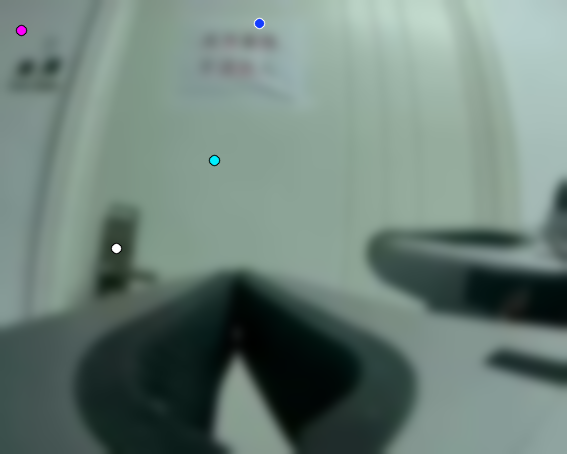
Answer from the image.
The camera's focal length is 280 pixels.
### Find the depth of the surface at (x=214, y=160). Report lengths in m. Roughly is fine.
0.56 m.

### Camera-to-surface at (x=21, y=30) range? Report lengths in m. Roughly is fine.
0.50 m.

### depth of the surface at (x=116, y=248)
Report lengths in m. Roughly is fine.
0.55 m.

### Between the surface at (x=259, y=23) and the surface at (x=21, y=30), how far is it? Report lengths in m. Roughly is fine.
0.80 m.

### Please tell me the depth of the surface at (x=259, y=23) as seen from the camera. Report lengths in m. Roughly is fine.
0.55 m.

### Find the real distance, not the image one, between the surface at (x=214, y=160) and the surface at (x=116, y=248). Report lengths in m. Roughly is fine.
0.29 m.

